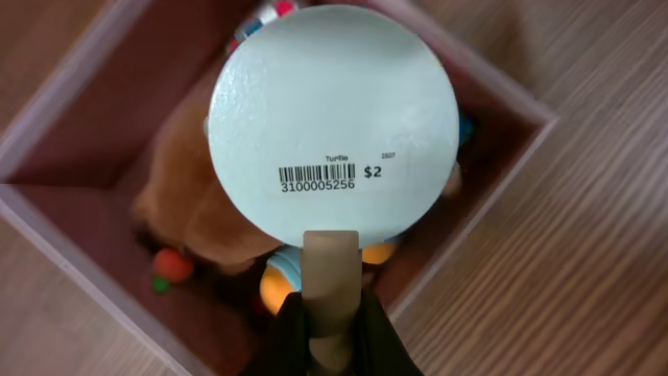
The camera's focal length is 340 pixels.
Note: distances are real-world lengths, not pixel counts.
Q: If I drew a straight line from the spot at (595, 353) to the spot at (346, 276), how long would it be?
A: 9.5 in
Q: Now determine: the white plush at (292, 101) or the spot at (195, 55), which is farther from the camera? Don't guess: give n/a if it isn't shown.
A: n/a
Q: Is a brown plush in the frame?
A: yes
